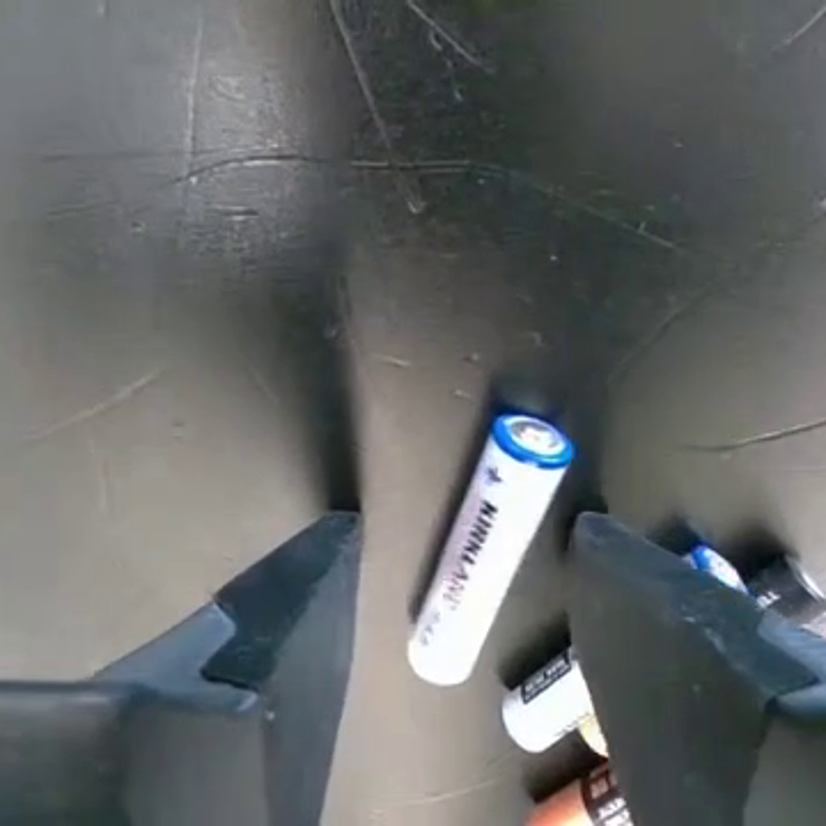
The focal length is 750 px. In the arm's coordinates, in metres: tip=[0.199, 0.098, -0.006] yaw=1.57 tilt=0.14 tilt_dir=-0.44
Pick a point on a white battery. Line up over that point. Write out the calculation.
White battery: at (485, 551)
Going straight down, the gripper lands at: (463, 549)
Offset right in the image: about 0.002 m
Offset up in the image: about 0.004 m
Image right, in the arm's axes = (cos(yaw), sin(yaw)) = (cos(1.57), sin(1.57)) = (0.001, 1.000)
Image up, in the arm's axes = (-sin(yaw), cos(yaw)) = (-1.000, 0.001)
Move = offset right * image right + offset up * image up = 0.002 * (0.001, 1.000) + 0.004 * (-1.000, 0.001) = (-0.004, 0.002) m
Goal = tip + move = (0.199, 0.098) + (-0.004, 0.002) = (0.195, 0.100) m
Distance to move = sqrt((-0.004)^2 + 0.002^2) = 0.004 m
Lined up before moving (within 0.02 m)? 0.004 < 0.02, so yes
